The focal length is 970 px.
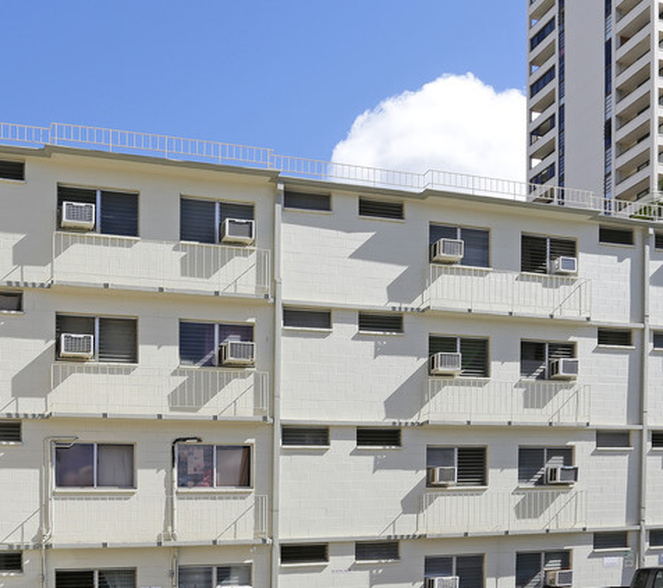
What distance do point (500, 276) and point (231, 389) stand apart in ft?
24.4

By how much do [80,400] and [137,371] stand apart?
1.32m

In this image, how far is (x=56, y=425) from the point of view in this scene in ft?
61.3

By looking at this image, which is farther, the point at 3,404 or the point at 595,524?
the point at 595,524

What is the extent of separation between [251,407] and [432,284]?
17.6 ft

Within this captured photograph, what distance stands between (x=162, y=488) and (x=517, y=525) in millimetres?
8828

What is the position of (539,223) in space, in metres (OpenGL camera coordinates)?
(5.11, 1.74, -24.65)

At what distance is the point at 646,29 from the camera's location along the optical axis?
232ft

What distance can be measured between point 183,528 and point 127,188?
7092 mm

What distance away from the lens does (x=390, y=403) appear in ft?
72.5

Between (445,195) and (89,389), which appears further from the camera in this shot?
(445,195)

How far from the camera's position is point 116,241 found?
19.5 m

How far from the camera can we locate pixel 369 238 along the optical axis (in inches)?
876

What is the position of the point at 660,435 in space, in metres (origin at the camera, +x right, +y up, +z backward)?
(8.45, -3.66, -26.01)

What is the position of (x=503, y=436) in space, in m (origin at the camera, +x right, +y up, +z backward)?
(4.03, -3.39, -23.47)

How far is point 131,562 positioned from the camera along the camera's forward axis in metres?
19.0

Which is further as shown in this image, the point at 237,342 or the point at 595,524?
the point at 595,524

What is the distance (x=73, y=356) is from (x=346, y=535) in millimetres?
7161

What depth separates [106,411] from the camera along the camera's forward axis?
19.0 metres

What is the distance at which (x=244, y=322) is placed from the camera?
814 inches

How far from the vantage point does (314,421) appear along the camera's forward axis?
828 inches
